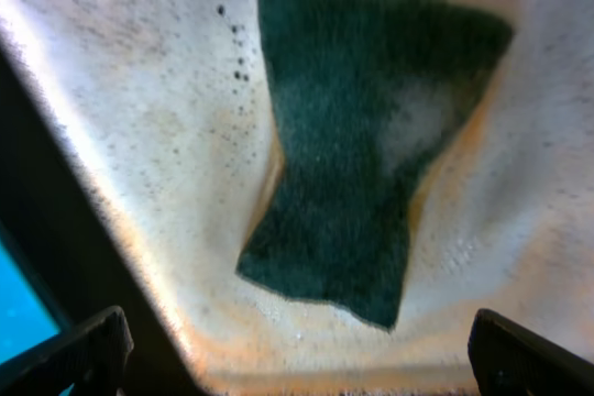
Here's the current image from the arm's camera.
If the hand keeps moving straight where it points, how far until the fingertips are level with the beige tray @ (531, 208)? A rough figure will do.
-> 1 in
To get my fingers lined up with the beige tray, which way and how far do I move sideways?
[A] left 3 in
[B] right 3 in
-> [B] right 3 in
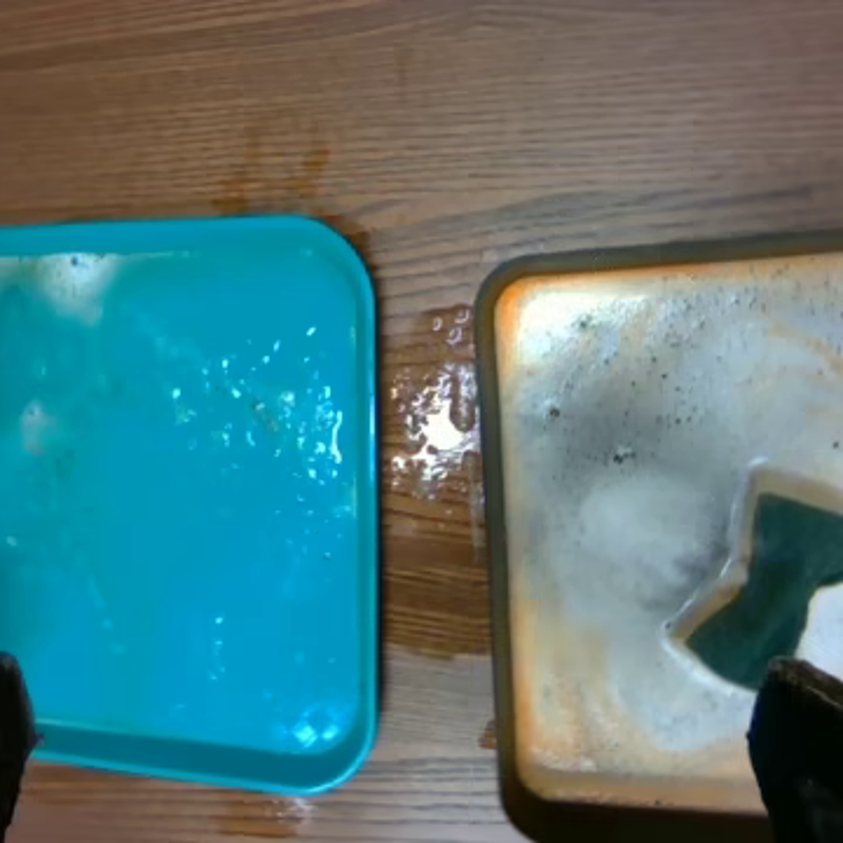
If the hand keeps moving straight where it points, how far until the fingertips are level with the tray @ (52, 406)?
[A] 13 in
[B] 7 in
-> [A] 13 in
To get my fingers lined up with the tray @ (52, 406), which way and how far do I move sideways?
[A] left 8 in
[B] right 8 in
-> [A] left 8 in
